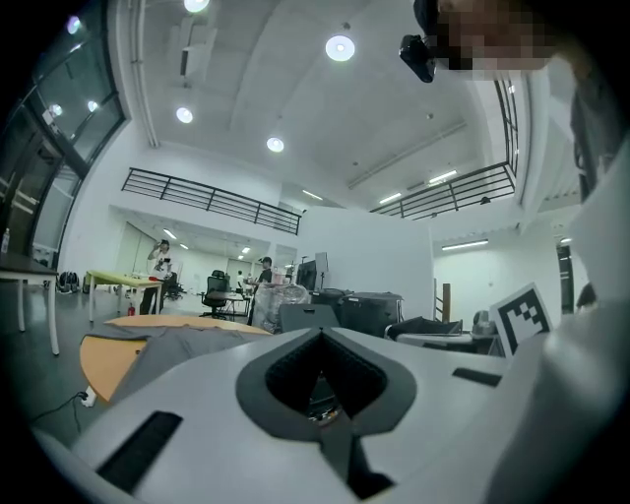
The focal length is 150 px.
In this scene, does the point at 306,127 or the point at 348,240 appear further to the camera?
the point at 306,127

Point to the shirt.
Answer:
(166, 345)

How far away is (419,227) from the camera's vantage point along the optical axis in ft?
6.174

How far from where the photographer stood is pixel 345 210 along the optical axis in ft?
10.925

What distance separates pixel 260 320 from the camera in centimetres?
152.8

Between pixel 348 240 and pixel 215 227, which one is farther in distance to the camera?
pixel 215 227

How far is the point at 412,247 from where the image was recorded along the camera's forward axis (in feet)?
6.304

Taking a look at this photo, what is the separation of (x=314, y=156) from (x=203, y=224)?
4.703 metres

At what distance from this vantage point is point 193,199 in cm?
351.4

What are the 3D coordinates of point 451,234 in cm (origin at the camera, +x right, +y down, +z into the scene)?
(350.4, -51.3, 315.3)

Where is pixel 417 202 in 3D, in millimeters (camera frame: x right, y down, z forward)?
(2913, -1526, 3776)

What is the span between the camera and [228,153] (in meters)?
4.114

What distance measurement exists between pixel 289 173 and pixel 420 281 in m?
5.661

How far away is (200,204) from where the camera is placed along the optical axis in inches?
143.19

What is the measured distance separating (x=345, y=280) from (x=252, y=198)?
13.238 feet

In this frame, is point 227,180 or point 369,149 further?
point 369,149

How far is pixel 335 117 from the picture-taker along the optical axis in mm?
3731

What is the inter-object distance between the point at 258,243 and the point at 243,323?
255.8cm
